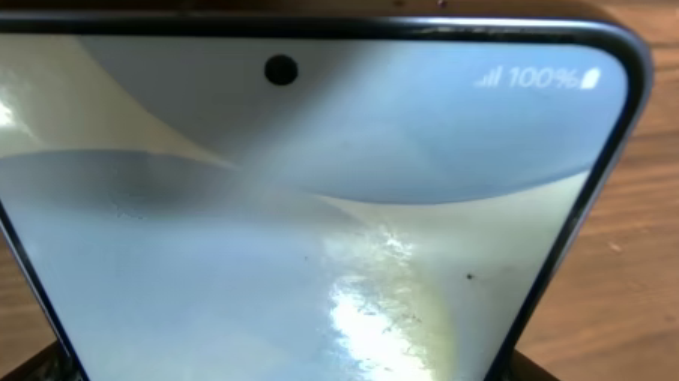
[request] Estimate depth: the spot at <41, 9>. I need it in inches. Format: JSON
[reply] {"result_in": 2.7}
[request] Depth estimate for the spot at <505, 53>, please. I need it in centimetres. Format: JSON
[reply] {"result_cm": 5.3}
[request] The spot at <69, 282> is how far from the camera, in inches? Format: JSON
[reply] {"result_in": 2.7}
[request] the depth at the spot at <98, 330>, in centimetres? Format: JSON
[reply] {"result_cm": 7.5}
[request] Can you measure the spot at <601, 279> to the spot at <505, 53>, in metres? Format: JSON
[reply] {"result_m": 0.141}
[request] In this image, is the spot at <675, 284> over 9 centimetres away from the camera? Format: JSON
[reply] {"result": true}
